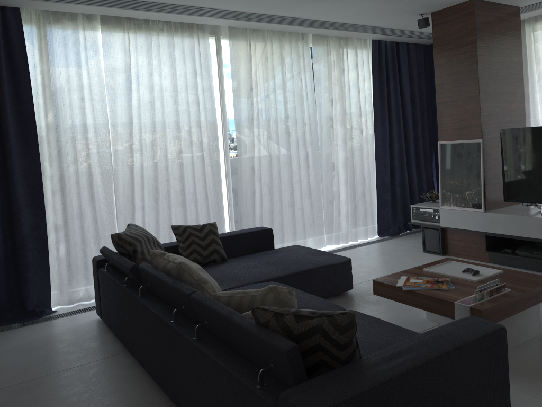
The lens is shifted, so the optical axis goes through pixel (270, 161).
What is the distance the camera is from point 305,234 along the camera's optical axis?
5.42 meters

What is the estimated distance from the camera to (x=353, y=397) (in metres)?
1.43

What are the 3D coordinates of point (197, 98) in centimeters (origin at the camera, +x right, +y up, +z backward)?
(-75, 64, -473)

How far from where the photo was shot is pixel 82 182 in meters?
4.20

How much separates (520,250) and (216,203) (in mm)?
2930

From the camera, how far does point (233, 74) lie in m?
4.96

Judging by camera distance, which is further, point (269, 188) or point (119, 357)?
point (269, 188)

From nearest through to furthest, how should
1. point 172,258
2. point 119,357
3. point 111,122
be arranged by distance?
point 172,258 → point 119,357 → point 111,122

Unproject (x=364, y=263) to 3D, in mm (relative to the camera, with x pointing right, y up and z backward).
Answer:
(969, -1056, -4852)

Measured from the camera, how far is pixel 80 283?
13.7 feet

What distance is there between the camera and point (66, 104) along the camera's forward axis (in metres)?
4.12

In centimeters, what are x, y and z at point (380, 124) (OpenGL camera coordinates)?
(143, 48, -612)

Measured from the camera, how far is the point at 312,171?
5.52 meters

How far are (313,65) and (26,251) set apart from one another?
3744 millimetres

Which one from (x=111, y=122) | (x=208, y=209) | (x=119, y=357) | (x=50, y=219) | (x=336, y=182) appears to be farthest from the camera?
(x=336, y=182)

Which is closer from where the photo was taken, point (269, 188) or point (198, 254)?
point (198, 254)

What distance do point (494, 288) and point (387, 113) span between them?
12.2ft

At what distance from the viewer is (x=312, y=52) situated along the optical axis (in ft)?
19.0

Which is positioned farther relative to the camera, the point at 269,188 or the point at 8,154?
the point at 269,188

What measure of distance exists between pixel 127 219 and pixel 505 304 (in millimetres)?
3215

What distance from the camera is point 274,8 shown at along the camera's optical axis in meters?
4.35

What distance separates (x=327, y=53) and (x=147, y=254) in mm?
3355

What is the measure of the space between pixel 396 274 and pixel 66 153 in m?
2.95
